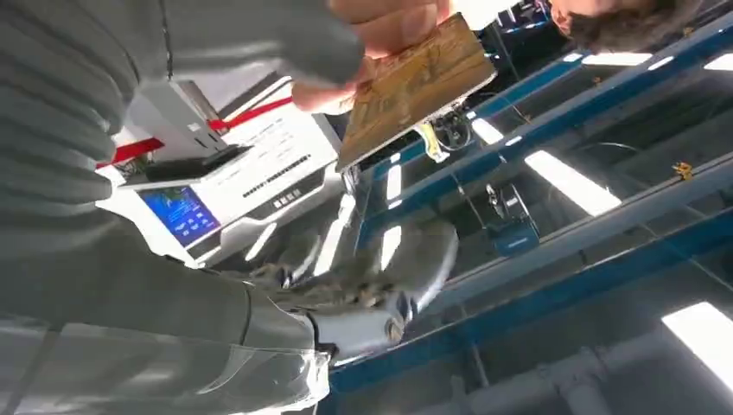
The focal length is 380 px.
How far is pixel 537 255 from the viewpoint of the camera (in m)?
2.49

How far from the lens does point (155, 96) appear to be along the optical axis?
1.32 metres

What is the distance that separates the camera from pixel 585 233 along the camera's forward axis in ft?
7.94

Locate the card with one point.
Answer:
(412, 84)

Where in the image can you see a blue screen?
(183,213)

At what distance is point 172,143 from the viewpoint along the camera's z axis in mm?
1352

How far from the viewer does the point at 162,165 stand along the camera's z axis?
139.4 cm
